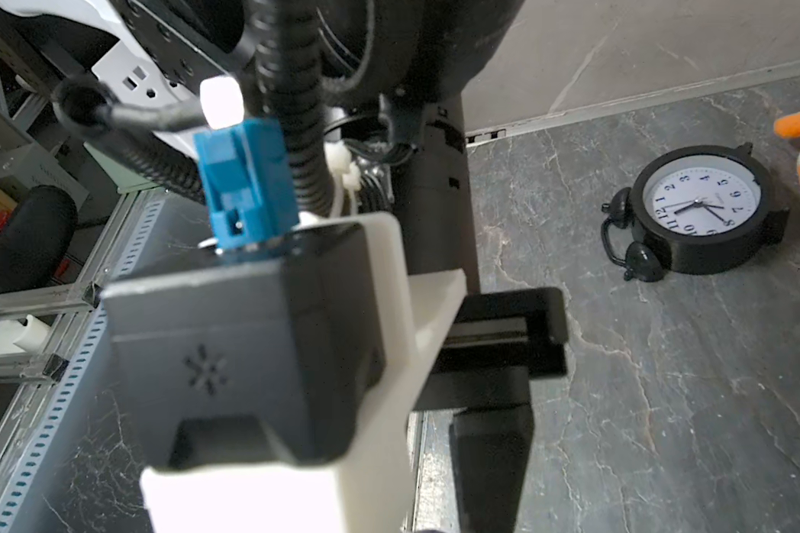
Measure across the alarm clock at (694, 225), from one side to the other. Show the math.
Real span: about 10.9 cm
Opposite edges: (658, 158), (720, 272)
Span in the image = sqrt((720 - 658)^2 + (272 - 158)^2) = 130 px
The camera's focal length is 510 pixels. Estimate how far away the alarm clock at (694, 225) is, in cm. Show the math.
Depth = focal length * real span / span in the image = 510 * 10.9 / 130 = 42.8 cm
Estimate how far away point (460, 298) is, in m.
0.134
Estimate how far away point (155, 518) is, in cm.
7.0
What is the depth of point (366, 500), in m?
0.071
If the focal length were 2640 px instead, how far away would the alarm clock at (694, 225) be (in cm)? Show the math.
Depth = focal length * real span / span in the image = 2640 * 10.9 / 130 = 221.4 cm
